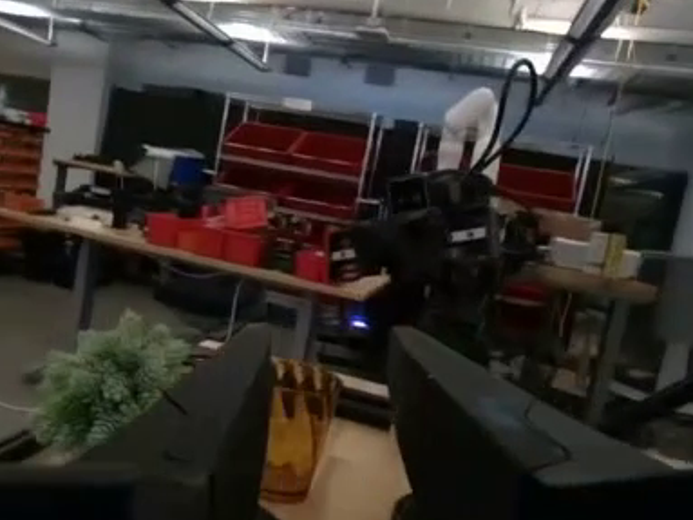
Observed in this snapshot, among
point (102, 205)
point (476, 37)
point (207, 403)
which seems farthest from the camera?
point (476, 37)

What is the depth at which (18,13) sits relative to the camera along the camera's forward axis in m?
4.391

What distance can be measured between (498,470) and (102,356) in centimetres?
45.1

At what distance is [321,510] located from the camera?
54.0cm

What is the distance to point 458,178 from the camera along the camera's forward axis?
64.6cm

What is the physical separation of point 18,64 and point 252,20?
6.716 feet

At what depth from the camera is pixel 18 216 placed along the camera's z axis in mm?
2701

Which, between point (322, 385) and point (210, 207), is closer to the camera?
point (322, 385)

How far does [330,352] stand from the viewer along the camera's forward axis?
3.253 meters

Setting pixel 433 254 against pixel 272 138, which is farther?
pixel 272 138

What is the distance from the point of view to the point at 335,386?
0.560 meters

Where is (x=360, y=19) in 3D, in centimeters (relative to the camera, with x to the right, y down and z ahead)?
(9.0, -160.8, 393.0)

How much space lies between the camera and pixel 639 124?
3.962 m

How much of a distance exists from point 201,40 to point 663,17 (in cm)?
310.4

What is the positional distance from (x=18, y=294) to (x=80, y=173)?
1.013m

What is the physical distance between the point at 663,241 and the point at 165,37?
12.713 feet

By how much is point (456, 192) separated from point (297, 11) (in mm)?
3806

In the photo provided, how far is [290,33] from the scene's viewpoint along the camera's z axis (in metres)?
4.284

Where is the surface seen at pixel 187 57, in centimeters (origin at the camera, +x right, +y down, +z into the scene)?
(-126.3, -160.5, 452.3)

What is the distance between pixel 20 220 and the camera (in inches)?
105.82

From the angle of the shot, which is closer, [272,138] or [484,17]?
[484,17]

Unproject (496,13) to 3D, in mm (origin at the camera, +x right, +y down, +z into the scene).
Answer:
(888, -1471, 3590)

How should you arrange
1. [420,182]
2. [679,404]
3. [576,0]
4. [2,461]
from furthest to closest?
[576,0] > [679,404] > [420,182] > [2,461]
